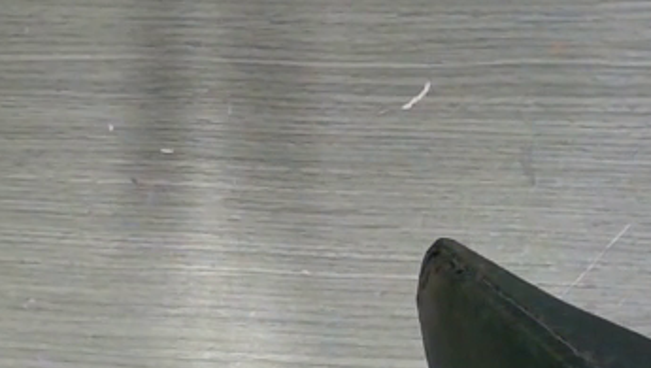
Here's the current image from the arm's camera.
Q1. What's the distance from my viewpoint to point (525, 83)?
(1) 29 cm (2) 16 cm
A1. 1

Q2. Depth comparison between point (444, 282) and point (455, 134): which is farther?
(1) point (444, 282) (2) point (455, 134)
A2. 2

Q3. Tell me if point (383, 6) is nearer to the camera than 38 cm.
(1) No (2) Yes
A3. 2

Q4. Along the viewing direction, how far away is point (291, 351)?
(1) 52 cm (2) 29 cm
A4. 2

